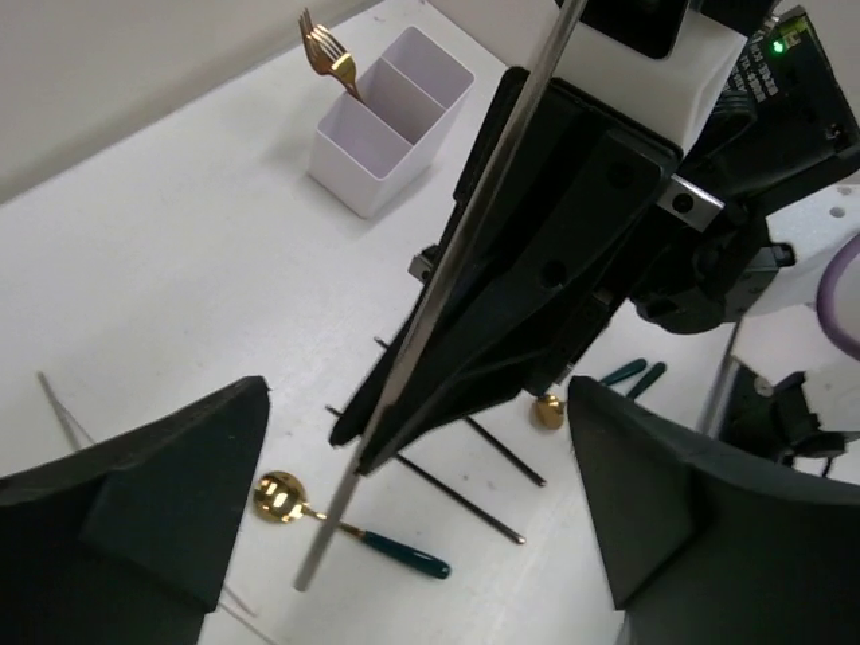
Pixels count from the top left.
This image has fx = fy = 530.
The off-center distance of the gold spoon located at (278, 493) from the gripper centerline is 12.6 cm to the left.
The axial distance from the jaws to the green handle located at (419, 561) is 5.1 cm.
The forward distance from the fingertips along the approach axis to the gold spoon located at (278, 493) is 9.1 cm.
